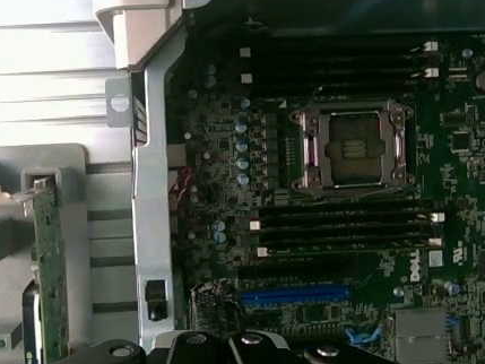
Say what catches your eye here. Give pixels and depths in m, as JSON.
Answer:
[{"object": "motherboard", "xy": [466, 268], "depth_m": 0.394}]

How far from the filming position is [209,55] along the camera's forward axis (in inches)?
13.82

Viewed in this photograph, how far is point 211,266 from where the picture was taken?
1.193 feet

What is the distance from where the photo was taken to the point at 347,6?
0.298 metres

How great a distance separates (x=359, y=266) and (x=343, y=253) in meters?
0.018

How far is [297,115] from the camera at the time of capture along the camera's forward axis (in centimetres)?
36.5

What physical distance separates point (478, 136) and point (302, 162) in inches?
5.93

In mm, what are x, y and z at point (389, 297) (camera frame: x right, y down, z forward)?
(121, 96, 386)

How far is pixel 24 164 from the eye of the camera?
353mm

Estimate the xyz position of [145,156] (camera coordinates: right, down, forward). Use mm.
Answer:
(-49, -13, 219)

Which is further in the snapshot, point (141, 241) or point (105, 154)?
point (105, 154)

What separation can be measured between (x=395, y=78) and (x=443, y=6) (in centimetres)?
7.2

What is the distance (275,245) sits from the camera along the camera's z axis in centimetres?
35.7

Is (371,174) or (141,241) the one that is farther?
(371,174)

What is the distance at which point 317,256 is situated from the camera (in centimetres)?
37.3

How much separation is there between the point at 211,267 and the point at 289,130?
0.419 ft

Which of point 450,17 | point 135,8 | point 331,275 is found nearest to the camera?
point 135,8

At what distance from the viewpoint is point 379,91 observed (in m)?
0.372
